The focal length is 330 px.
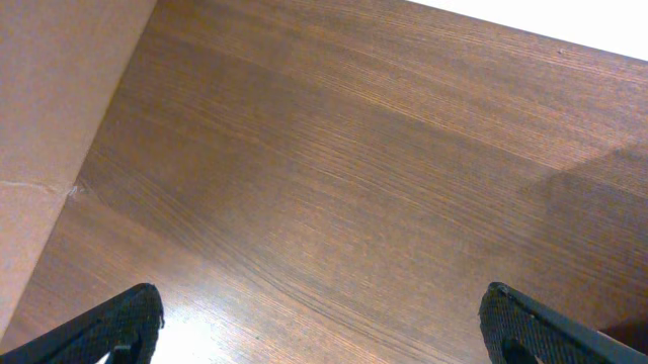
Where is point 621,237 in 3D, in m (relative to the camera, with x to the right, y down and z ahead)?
(0.318, 0.058, 0.349)

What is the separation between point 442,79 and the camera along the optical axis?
1.344 ft

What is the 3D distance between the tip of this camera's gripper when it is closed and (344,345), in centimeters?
33.9

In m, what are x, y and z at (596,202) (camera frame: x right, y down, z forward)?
(0.299, 0.021, 0.358)

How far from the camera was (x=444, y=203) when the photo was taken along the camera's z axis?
1.280 ft

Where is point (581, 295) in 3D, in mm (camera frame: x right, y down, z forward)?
(276, 121, 349)

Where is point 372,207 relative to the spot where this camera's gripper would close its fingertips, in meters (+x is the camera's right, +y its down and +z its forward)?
(0.059, -0.003, 0.312)

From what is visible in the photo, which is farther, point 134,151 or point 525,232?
point 134,151

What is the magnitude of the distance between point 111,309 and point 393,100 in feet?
1.293

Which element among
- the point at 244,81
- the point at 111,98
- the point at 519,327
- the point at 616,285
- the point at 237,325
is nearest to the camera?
the point at 519,327

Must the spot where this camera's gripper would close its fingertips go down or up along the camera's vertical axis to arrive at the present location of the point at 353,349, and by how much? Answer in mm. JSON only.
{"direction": "down", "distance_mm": 164}

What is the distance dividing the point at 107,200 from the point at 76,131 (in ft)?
0.370

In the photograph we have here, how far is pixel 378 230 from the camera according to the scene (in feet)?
1.318

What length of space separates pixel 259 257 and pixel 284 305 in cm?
6.9

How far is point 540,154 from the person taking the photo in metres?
0.376

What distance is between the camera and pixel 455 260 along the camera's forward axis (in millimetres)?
380

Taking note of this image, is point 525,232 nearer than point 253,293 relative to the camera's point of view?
Yes

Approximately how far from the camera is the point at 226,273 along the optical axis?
1.426ft

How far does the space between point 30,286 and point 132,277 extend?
181 millimetres

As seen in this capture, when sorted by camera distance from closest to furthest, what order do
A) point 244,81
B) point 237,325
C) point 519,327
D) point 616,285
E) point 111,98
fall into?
point 519,327
point 616,285
point 237,325
point 244,81
point 111,98

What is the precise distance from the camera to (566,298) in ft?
1.153

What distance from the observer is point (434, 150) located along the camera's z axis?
1.315 ft

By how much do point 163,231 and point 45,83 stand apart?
24.6 cm

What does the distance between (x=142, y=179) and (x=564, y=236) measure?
0.551m

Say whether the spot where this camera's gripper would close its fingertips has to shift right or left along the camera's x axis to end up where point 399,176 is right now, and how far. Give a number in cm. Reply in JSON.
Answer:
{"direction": "right", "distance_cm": 9.3}

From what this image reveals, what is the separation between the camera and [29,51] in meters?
0.402

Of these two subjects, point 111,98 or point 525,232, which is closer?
point 525,232
